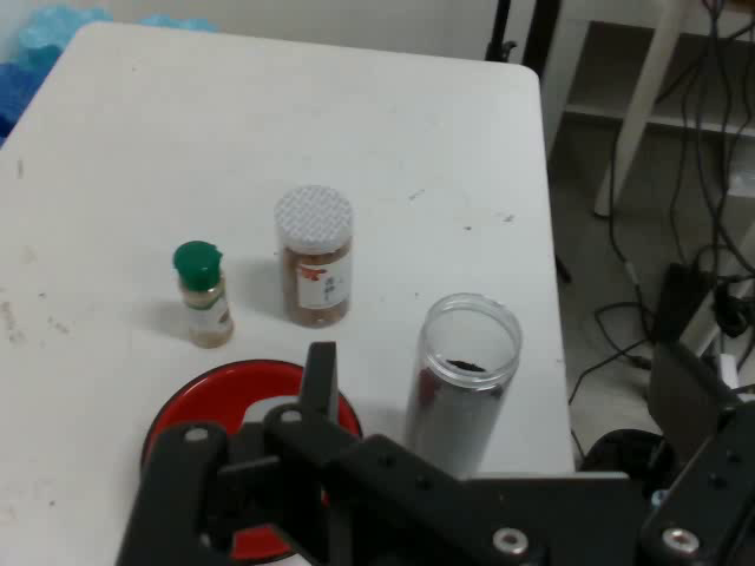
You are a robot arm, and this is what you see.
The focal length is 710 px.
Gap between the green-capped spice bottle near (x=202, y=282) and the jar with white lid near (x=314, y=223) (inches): 1.8 inches
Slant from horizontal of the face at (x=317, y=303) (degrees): 89 degrees
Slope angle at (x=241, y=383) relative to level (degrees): 63 degrees
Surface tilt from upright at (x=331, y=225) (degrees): 88 degrees
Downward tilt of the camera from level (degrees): 51 degrees
